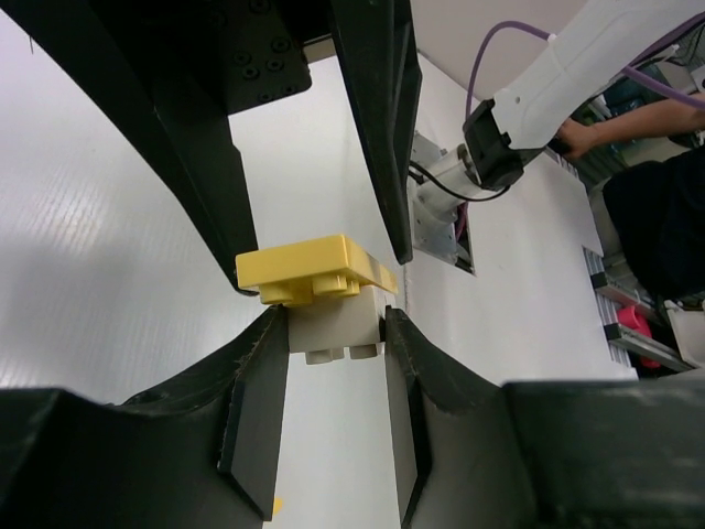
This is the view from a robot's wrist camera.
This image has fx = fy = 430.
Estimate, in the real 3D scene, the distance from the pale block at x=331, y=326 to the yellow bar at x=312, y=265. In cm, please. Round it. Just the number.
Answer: 3
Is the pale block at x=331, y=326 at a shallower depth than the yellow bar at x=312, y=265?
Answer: Nope
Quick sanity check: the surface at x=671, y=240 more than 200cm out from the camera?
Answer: Nope
